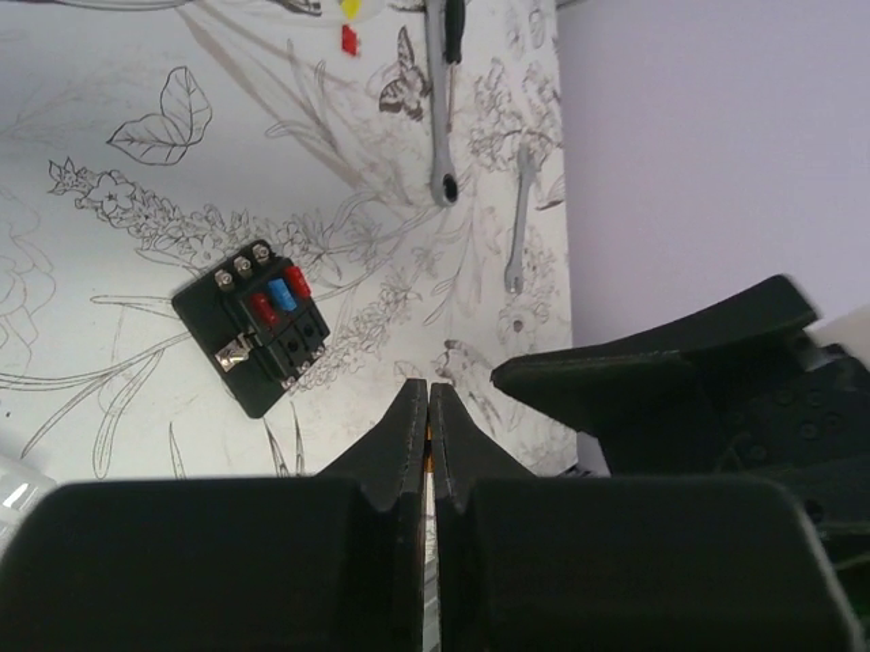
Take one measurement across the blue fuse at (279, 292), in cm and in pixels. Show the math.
Actual span ≈ 2.0 cm
Opposite edges: (273, 280), (290, 311)
Span in the image = √((290 − 273)² + (311 − 280)²) = 35 px
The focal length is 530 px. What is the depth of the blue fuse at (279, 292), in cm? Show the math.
Depth = focal length × actual span ÷ span in the image = 530 × 2.0 ÷ 35 = 30.3 cm
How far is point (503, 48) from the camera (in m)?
0.603
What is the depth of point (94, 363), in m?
0.243
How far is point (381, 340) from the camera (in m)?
0.410
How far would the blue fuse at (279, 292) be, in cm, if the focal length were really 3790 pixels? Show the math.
Depth = focal length × actual span ÷ span in the image = 3790 × 2.0 ÷ 35 = 216.6 cm
